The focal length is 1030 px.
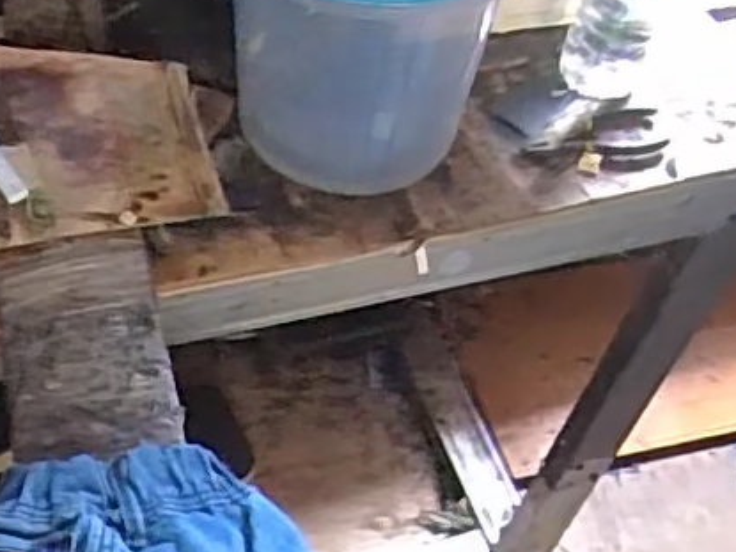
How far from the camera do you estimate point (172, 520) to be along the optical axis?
1.698 ft

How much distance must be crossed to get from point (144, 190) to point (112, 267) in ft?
0.196

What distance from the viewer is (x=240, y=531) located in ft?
1.739

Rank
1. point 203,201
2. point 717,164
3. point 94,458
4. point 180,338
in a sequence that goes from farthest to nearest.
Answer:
point 717,164, point 180,338, point 203,201, point 94,458

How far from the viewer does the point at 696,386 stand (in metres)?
1.712

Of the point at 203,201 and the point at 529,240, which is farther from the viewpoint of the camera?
the point at 529,240

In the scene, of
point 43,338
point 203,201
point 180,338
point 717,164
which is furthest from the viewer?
point 717,164

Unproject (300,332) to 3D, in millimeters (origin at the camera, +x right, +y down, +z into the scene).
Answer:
(-106, 88, 1606)

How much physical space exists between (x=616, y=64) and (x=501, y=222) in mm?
176

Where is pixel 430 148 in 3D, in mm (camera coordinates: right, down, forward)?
(45, -95, 775)

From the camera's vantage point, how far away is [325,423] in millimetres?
1548

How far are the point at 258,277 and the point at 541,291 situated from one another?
1.040 meters

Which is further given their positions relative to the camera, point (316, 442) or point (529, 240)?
point (316, 442)

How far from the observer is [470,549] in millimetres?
1459

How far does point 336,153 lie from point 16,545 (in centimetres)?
38.6

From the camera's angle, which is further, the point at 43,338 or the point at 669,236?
the point at 669,236

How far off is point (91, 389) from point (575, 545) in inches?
42.15

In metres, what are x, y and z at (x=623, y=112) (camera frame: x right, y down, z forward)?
(0.201, -0.130, 0.853)

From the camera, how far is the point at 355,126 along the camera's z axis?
76.9 centimetres

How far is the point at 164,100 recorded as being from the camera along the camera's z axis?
2.307 feet

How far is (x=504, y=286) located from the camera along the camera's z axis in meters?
1.707

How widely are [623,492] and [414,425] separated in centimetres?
32.0

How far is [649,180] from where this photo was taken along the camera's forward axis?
0.811 m
